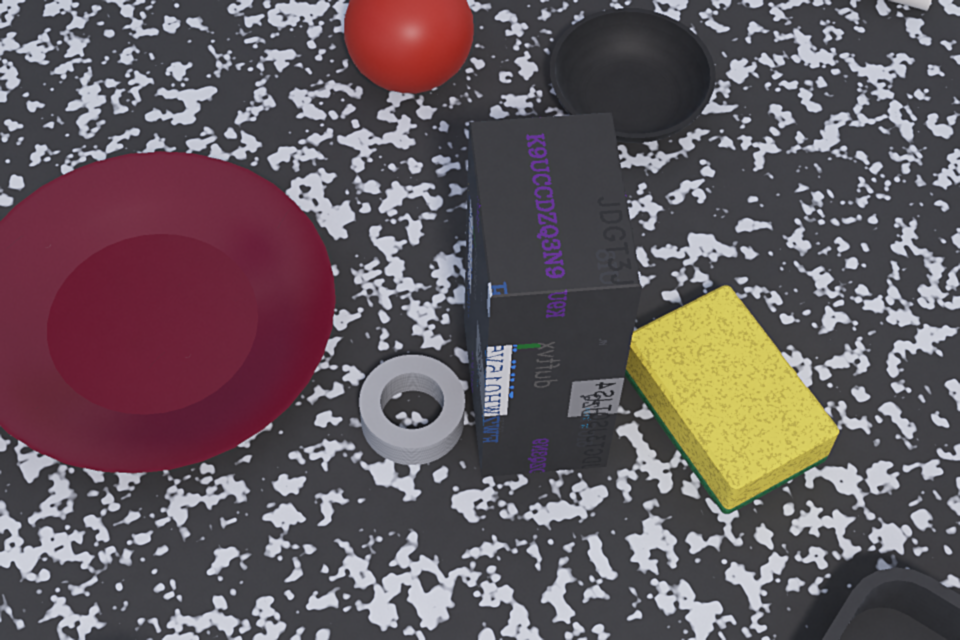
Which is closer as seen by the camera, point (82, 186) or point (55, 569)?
point (55, 569)

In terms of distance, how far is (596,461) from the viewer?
32.21 inches

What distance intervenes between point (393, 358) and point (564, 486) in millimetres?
107

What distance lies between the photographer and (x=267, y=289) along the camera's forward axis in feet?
2.842

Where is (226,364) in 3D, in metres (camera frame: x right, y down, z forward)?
(-0.130, 0.023, 0.846)

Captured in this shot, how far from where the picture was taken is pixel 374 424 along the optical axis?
2.670 feet

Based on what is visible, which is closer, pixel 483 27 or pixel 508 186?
pixel 508 186

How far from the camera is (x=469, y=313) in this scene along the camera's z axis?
2.674 feet

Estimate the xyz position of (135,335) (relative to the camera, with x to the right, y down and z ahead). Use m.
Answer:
(-0.178, 0.008, 0.854)

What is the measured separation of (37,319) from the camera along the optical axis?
0.855 m

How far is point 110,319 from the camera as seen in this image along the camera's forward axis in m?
0.859

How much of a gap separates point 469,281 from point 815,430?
0.183 m

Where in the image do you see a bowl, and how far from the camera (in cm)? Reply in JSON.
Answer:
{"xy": [633, 72], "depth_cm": 94.9}

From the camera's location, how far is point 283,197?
34.56 inches

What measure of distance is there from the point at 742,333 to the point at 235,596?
0.281 m

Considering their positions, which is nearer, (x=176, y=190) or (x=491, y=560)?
(x=491, y=560)

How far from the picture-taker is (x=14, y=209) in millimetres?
870

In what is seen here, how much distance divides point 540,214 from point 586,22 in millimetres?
278
